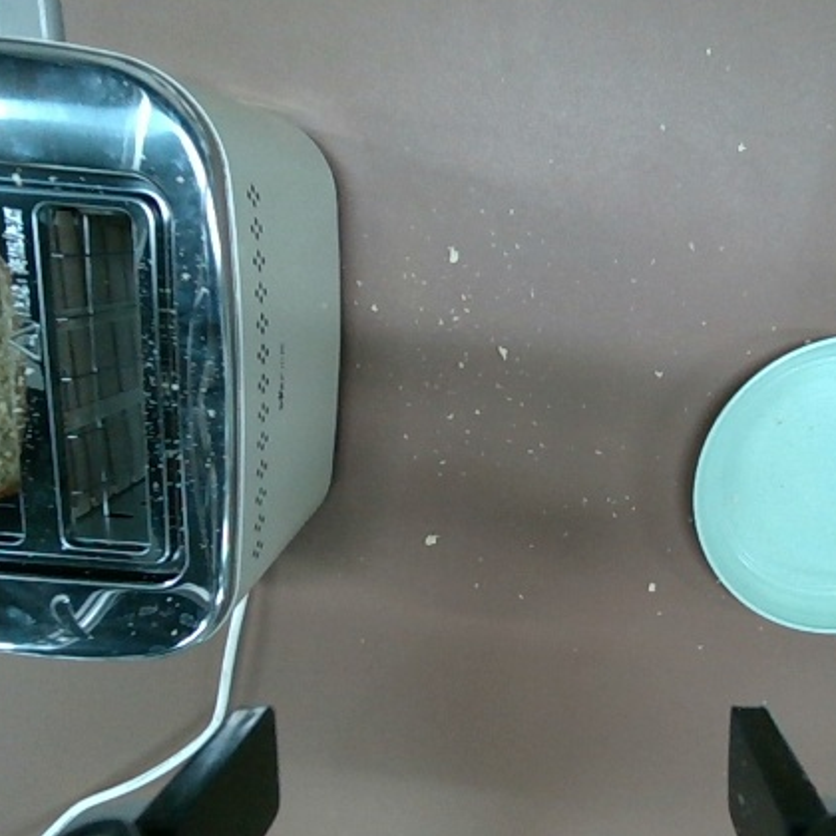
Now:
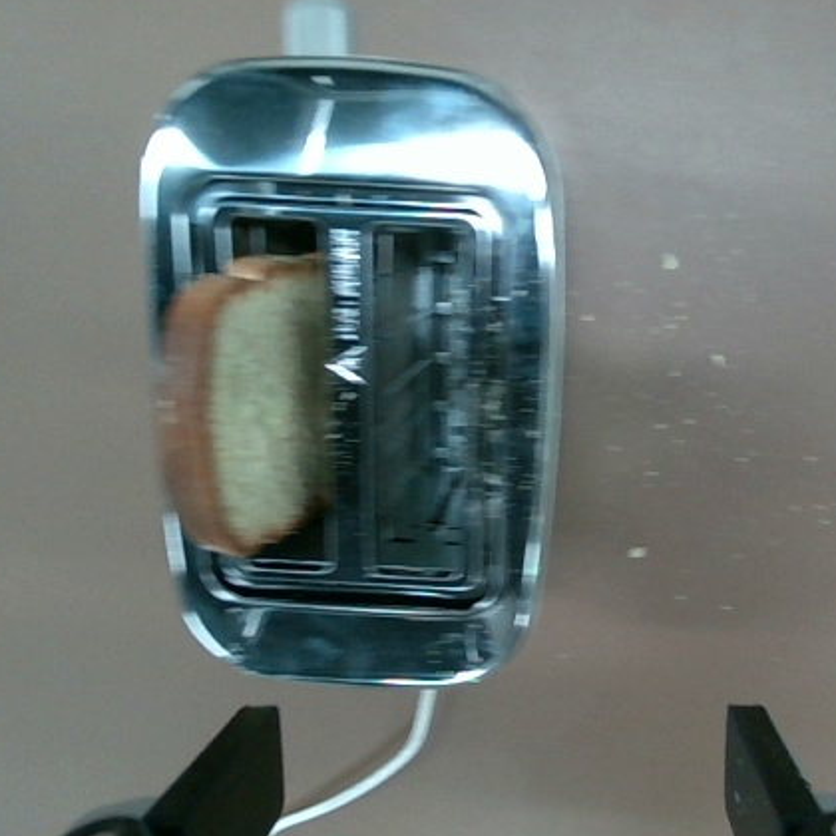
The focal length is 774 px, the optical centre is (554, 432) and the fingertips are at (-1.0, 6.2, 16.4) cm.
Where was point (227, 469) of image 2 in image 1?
out of view
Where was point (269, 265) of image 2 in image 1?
out of view
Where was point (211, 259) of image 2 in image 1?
out of view
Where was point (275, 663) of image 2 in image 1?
out of view
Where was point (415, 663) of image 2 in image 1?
[113, 634]
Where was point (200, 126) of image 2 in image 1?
out of view
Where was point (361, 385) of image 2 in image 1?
[36, 360]
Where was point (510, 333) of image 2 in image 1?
[180, 315]
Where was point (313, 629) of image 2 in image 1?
[6, 599]
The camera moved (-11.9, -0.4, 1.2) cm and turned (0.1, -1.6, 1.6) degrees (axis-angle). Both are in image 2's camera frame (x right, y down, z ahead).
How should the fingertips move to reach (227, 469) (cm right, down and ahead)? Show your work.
Same point in image 1: out of view, so can't triangulate
Estimated depth ≈ 26.1 cm
Right of the camera = (x − centre x) × depth ÷ focal length = (227 − 554) × 26.1 ÷ 774 = -11.0 cm
Down from the camera = (y − centre y) × depth ÷ focal length = (469 − 432) × 26.1 ÷ 774 = 1.2 cm
Offset = (right, down, depth) − fingertips = (-11.0, 1.2, 26.1) − (-1.0, 6.2, 16.4) = (-10.0, -5.0, 9.7) cm
Between the fingers? no
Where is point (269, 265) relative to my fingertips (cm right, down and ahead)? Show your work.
Same point in image 1: out of view, so can't triangulate
Estimated depth ≈ 27.7 cm
Right of the camera = (x − centre x) × depth ÷ focal length = (269 − 554) × 27.7 ÷ 774 = -10.2 cm
Down from the camera = (y − centre y) × depth ÷ focal length = (265 − 432) × 27.7 ÷ 774 = -6.0 cm
Offset = (right, down, depth) − fingertips = (-10.2, -6.0, 27.7) − (-1.0, 6.2, 16.4) = (-9.2, -12.2, 11.3) cm
Between the fingers? no
